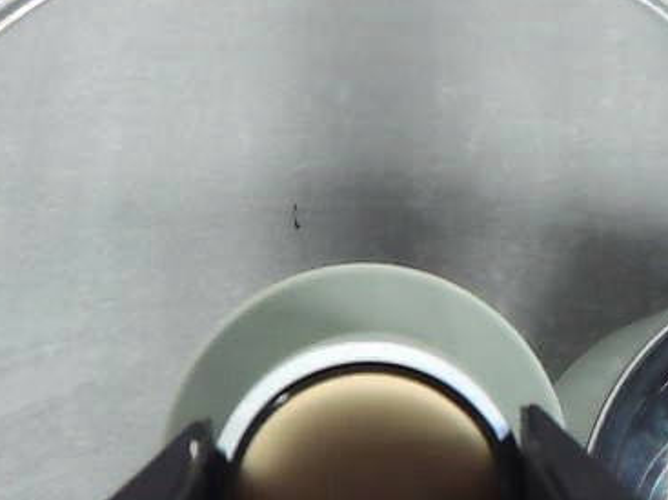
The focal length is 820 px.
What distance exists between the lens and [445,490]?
0.111 meters

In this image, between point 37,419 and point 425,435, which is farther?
point 37,419

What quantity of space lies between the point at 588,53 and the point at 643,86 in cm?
4.0

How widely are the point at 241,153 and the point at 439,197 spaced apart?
0.124m

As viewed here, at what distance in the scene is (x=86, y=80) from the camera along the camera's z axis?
0.525 m

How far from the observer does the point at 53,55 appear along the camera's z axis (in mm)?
530

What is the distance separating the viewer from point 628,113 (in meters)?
0.508

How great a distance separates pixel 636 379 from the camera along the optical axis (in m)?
0.329

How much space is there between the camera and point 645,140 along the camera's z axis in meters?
0.503

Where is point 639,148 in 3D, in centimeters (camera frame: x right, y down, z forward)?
(18.9, -6.3, 50.1)

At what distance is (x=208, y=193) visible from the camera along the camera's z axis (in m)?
0.501

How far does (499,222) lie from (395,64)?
4.84 inches

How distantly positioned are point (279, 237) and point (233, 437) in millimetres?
380

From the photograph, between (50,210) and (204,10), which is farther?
(204,10)

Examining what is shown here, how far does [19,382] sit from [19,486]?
5.5 cm

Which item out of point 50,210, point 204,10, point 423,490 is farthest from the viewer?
point 204,10

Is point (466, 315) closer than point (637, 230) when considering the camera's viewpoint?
Yes

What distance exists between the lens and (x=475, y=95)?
515mm

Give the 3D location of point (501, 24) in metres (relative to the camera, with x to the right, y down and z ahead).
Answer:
(0.109, -0.146, 0.529)

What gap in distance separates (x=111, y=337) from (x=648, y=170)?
33.4 cm

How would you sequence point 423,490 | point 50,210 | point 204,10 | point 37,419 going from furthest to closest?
1. point 204,10
2. point 50,210
3. point 37,419
4. point 423,490

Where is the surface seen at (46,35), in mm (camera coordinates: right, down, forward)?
(-182, -136, 535)

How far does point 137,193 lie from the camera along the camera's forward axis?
50.2cm
